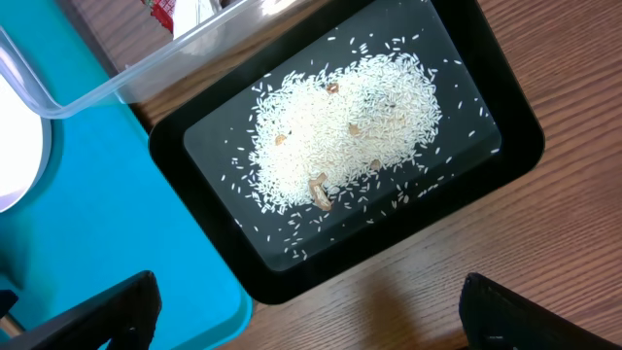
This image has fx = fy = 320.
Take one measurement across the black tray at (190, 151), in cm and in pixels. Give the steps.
True span ≈ 27.8 cm
Edges: (193, 214), (499, 49)
Span in pixels = √((499 − 193)² + (214 − 49)²) = 348 px
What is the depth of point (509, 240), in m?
0.298
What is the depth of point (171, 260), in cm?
32.2
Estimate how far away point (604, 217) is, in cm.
28.8
